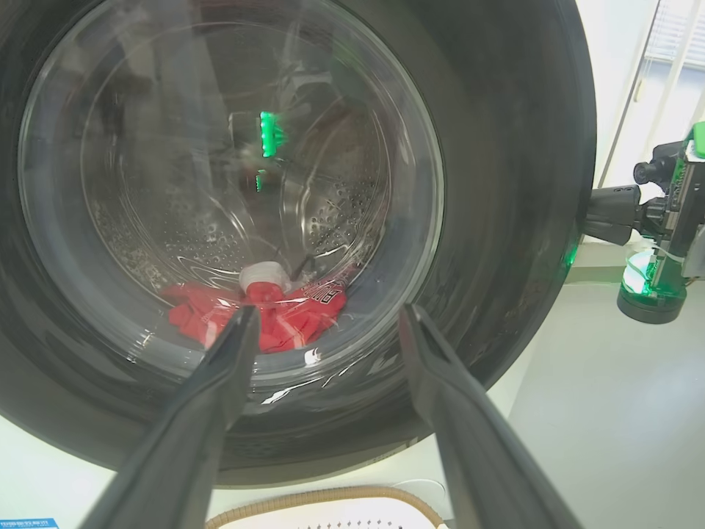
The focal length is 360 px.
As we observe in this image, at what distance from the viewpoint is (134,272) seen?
323 millimetres

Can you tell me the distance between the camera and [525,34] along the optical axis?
20.4cm

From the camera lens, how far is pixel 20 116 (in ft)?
0.654

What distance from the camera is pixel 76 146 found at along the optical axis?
0.241 metres

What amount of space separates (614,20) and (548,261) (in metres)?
0.179

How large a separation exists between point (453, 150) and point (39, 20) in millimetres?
261

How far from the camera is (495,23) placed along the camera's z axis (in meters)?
0.203

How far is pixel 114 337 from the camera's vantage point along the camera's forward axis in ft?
0.928

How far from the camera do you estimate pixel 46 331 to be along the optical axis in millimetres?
242

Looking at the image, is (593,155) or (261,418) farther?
(261,418)

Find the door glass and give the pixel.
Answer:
(330, 311)

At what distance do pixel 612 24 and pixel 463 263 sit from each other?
0.201 m

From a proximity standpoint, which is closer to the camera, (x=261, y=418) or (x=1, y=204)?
(x=1, y=204)

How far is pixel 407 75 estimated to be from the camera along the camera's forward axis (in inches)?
9.27

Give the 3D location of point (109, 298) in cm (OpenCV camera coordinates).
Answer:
(-20.1, 2.9, 28.1)

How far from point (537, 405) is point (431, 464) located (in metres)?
0.435

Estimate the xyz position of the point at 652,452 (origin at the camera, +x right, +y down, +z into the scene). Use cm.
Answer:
(54.2, 34.1, 66.0)

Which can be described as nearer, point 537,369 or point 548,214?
point 548,214
